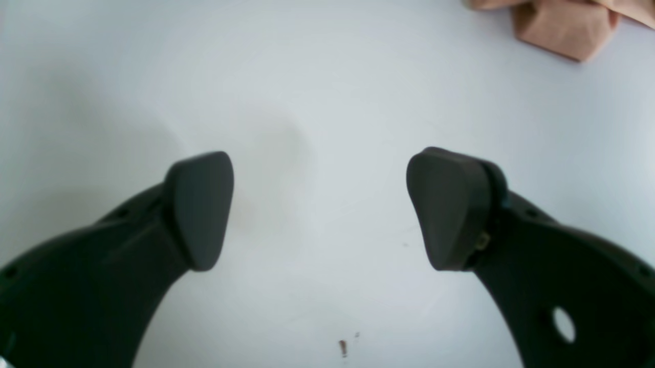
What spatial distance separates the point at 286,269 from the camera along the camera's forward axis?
7.51 inches

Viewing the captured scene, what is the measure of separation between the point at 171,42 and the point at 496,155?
0.850 ft

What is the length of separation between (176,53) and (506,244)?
23.8 centimetres

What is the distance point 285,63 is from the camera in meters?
0.210

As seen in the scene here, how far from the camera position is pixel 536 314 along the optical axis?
0.204 ft

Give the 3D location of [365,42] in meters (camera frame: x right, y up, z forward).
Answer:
(0.025, 0.114, 0.218)

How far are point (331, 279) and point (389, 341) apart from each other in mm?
58

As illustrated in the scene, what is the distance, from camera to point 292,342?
0.184 meters

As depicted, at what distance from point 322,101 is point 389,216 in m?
0.099

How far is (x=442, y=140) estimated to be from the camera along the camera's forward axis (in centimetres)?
21.1

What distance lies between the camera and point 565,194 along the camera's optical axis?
0.213 metres

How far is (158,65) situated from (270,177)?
0.384 ft

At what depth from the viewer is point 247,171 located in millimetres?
198

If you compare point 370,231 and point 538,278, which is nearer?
point 538,278

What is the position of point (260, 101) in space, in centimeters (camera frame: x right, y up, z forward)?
(-5.4, 6.3, 20.5)

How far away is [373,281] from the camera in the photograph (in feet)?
0.638

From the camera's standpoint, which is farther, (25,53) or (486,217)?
(25,53)

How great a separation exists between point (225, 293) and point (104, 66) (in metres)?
0.185

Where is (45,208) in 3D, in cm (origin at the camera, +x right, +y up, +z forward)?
(-19.2, -1.5, 18.3)

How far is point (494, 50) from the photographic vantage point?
225 millimetres

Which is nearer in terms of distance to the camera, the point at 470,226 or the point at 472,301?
the point at 470,226
